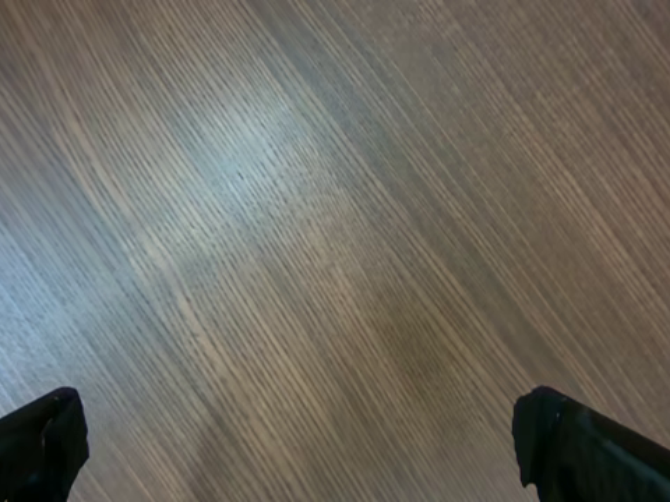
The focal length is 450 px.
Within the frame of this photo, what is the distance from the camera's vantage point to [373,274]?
208 millimetres

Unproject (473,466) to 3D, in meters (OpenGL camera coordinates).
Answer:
(0.063, -0.098, -0.208)

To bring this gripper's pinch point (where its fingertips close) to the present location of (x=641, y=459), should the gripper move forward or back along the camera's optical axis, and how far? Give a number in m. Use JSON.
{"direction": "back", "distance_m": 0.028}

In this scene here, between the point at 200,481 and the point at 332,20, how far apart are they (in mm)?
221

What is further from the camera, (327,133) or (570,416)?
(327,133)

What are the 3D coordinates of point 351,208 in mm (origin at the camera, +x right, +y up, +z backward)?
(7, 19, -208)

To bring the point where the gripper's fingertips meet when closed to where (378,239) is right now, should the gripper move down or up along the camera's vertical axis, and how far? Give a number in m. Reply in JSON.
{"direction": "up", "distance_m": 0.039}

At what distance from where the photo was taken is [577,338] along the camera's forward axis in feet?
0.697

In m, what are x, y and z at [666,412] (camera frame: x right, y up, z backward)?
(0.151, -0.074, -0.214)

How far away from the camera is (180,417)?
20.1cm

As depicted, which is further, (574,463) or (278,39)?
(278,39)

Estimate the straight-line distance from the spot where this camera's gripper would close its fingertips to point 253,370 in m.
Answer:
0.114

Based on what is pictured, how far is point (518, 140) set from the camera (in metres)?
0.214

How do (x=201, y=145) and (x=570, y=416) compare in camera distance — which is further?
(x=201, y=145)

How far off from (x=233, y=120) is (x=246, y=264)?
66 mm

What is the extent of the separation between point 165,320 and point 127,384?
0.034m

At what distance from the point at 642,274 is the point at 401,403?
12.6cm

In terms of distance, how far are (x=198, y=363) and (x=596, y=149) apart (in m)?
0.208

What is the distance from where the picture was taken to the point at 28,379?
197 millimetres

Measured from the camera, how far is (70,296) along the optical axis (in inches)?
7.86

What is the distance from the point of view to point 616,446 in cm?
7.1

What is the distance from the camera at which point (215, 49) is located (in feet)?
0.679

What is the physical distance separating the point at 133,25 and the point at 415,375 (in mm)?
208

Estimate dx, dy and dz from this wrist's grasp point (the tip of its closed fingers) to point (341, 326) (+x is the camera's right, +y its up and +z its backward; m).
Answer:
(0.009, -0.001, -0.111)

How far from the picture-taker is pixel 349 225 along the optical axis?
0.682 feet
